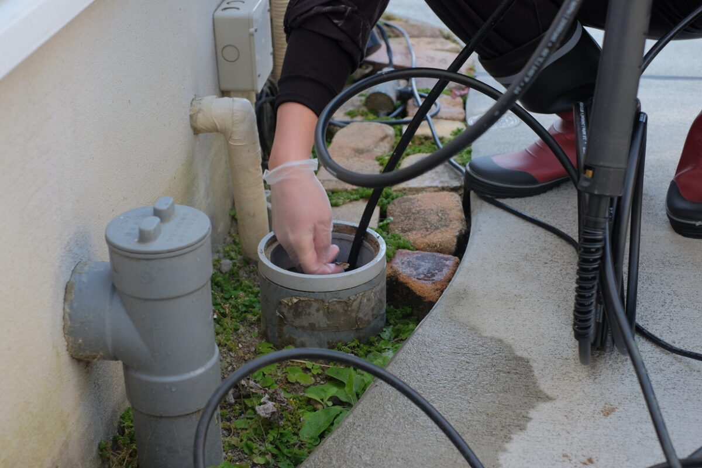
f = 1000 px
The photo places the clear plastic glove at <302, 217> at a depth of 4.3 feet.
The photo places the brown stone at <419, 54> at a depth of 8.9 feet.
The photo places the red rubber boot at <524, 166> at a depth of 5.6 feet.
